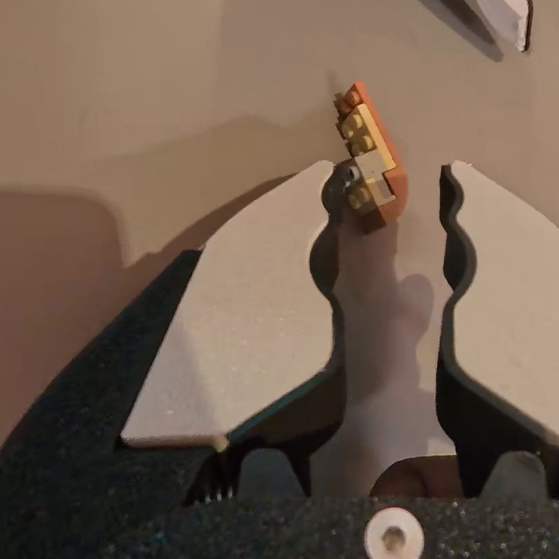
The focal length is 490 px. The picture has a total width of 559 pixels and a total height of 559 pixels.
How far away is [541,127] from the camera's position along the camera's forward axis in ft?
0.632

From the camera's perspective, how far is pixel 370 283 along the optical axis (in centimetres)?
16.5

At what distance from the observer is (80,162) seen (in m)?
0.150

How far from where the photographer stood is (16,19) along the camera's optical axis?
0.150 m

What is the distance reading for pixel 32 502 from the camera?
6.8 centimetres

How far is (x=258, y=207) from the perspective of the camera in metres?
0.109

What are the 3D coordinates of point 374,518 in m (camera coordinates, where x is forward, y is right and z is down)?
(0.055, 0.011, 0.025)

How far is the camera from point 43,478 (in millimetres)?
70

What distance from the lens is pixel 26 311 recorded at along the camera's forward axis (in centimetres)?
14.4

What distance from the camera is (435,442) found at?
16.4 cm
